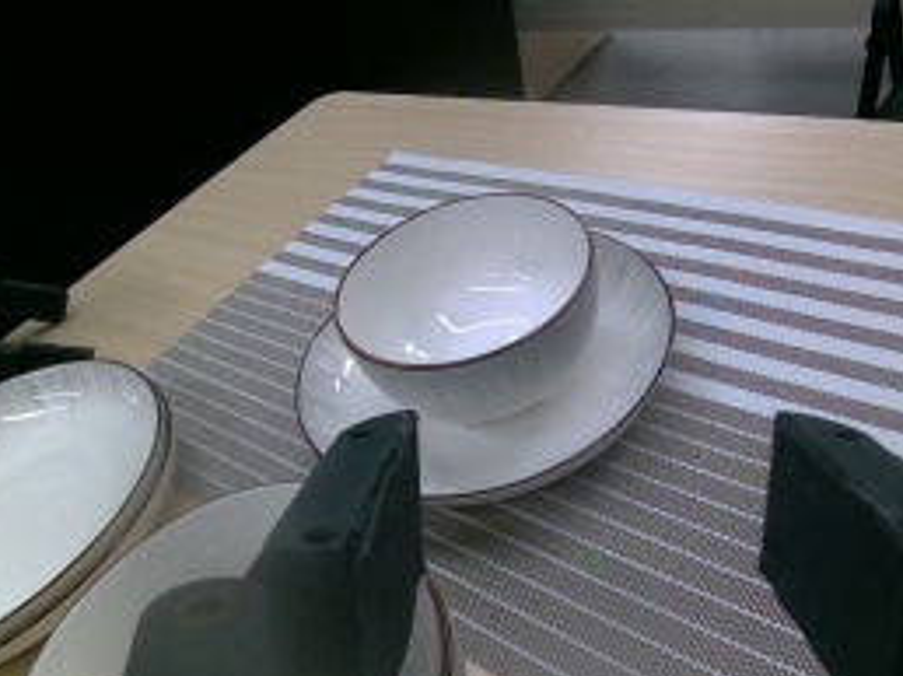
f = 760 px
The actual distance between the plate near (x=495, y=460) and the small bowl near (x=463, y=302) is close to 0.078m.
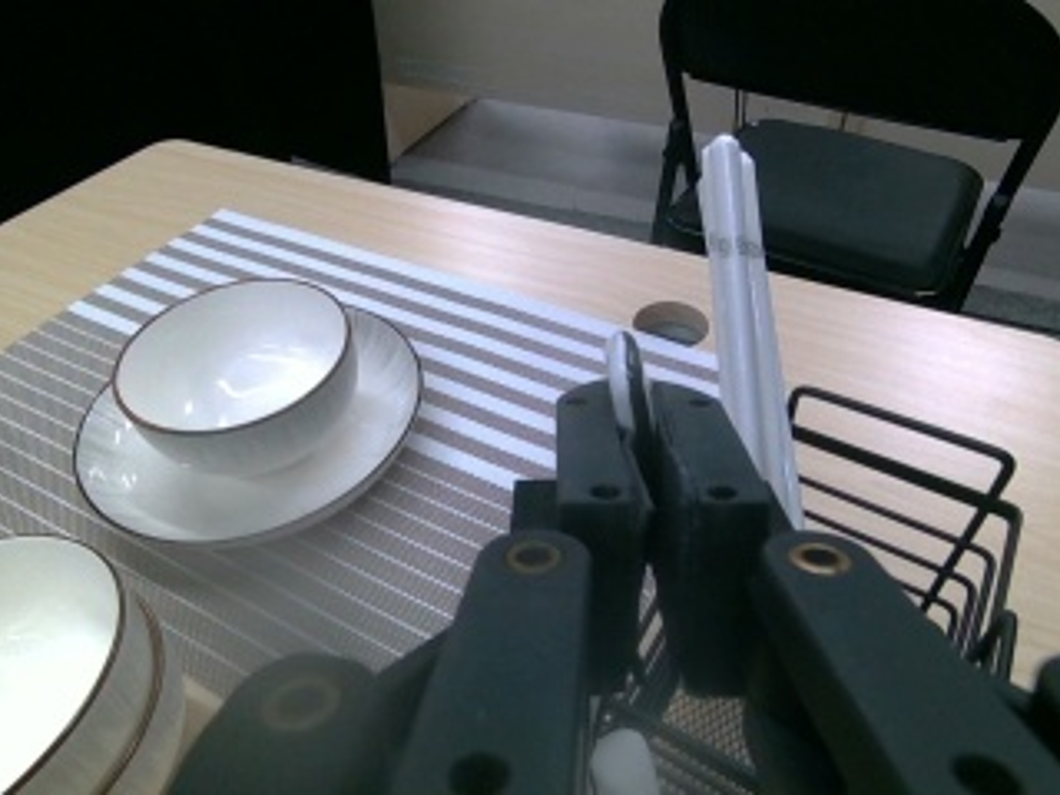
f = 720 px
The actual distance between the plate near (x=173, y=505) and the bowl near (x=236, y=372) is close to 0.075m.
